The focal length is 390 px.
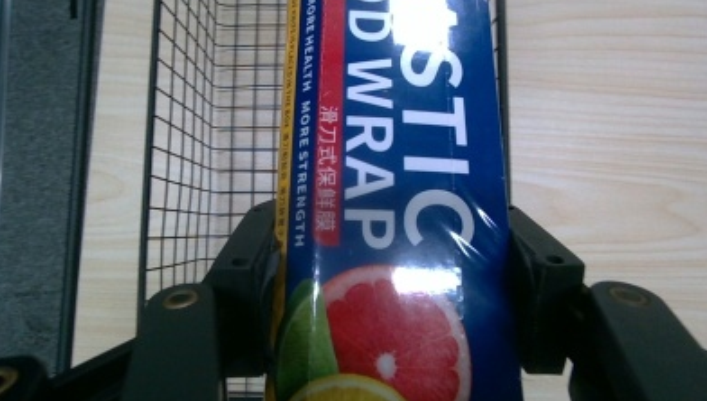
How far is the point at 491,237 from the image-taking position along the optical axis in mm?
84

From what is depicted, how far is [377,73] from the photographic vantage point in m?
0.09

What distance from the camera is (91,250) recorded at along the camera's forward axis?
0.23m

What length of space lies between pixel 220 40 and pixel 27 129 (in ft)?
3.12

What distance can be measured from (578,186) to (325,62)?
0.681 feet

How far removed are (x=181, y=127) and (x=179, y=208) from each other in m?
0.05

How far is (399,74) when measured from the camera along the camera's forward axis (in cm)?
9.2

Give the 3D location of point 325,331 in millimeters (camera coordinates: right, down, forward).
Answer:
(-5, 25, 75)

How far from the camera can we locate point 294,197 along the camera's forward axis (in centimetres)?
8.4

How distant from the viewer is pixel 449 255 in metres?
0.08

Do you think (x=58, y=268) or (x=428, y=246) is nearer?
(x=428, y=246)

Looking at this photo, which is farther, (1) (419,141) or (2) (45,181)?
(2) (45,181)

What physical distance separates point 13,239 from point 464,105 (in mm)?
1140

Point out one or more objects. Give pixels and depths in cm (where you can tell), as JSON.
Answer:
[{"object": "food wrap box", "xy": [412, 167], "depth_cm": 8.5}, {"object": "basket mesh", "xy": [204, 121]}]

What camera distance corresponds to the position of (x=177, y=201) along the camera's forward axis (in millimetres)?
229

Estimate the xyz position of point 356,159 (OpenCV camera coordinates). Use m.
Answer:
(0.001, -0.009, 0.085)

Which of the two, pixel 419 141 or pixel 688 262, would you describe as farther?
pixel 688 262

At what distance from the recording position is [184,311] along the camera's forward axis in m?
0.06
